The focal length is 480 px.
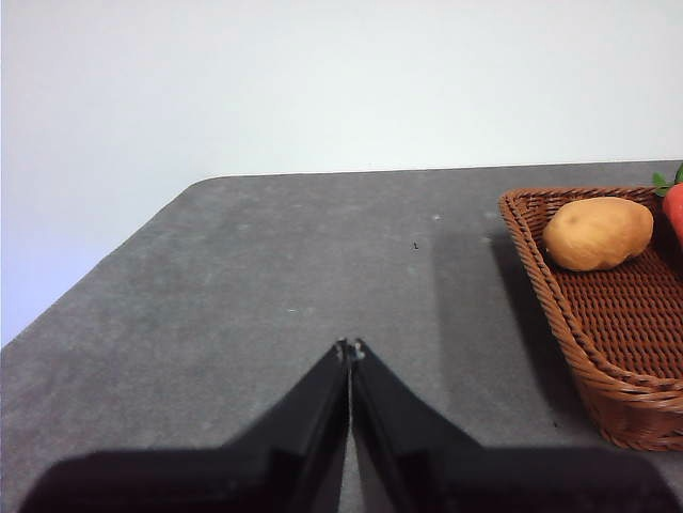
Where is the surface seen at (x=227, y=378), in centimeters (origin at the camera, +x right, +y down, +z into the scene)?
(-8.6, 8.6, 34.3)

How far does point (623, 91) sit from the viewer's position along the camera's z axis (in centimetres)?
69.2

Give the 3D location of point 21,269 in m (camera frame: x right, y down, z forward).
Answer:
(-0.570, 0.022, 0.848)

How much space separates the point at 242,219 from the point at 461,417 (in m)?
0.405

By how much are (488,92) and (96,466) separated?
73.6cm

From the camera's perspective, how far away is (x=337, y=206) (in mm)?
635

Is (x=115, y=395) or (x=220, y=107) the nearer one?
(x=115, y=395)

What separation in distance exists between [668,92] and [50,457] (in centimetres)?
82.4

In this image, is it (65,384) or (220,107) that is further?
(220,107)

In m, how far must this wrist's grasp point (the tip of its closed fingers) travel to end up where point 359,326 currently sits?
0.260

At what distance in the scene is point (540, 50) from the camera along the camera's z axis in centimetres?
67.4

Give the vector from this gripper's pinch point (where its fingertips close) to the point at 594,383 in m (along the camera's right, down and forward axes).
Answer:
(0.118, 0.034, 0.102)

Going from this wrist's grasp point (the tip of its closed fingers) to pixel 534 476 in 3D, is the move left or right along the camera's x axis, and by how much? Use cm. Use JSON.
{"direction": "right", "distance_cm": 2.0}

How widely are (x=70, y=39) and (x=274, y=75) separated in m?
0.303

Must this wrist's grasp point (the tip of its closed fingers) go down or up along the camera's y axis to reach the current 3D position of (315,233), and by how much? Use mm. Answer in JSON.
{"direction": "up", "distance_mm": 55}

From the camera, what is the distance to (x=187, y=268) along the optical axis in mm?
499

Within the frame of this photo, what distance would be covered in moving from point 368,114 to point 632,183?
37.5cm

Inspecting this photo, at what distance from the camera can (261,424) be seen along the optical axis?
0.086 metres

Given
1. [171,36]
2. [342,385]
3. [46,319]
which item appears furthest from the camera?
[171,36]

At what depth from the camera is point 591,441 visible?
27.7cm

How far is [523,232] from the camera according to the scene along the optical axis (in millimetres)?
383

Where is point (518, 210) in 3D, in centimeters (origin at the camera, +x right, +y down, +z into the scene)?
(14.7, -4.1, 42.4)

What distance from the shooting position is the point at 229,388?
1.095ft

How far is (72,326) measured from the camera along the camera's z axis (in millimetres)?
415

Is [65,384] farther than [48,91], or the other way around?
[48,91]

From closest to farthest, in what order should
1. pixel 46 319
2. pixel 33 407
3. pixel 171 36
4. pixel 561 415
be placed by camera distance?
pixel 561 415 → pixel 33 407 → pixel 46 319 → pixel 171 36

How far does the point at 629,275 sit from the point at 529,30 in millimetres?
411
